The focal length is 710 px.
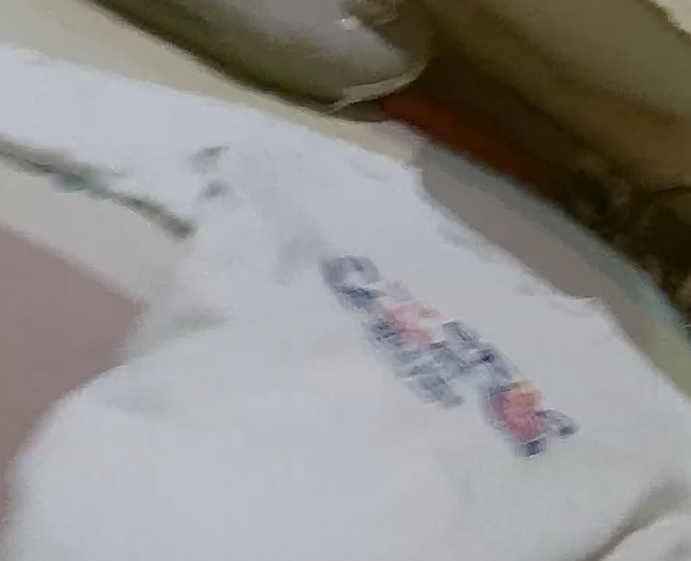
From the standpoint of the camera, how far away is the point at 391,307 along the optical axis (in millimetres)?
351

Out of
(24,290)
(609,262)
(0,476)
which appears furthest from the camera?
(609,262)

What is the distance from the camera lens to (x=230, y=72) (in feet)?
1.850

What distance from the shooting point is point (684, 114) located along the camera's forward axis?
67.6 cm

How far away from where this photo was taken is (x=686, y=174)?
30.07 inches

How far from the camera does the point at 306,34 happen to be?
1.822ft

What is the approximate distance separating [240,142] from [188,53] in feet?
0.583

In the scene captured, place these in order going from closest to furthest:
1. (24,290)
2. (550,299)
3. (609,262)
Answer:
(24,290) → (550,299) → (609,262)

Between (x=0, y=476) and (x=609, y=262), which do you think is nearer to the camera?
(x=0, y=476)

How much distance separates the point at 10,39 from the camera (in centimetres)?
43.1

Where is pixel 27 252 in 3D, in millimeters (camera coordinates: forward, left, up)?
(257, 122, 15)

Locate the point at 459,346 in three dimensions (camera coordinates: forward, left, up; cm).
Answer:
(35.4, -5.7, -3.2)

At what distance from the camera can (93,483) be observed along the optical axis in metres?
0.117

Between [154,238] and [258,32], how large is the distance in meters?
0.303

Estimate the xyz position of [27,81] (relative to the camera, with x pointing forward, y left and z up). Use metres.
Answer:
(0.377, 0.179, 0.126)

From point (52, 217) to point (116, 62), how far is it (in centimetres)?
23.3

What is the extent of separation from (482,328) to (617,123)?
1.625 ft

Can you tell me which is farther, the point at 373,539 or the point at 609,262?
the point at 609,262

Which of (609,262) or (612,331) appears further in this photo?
(609,262)

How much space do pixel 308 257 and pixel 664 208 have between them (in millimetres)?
593

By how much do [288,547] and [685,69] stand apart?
662 mm

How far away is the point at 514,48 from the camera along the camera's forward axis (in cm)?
75.2

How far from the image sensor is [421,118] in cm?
69.5
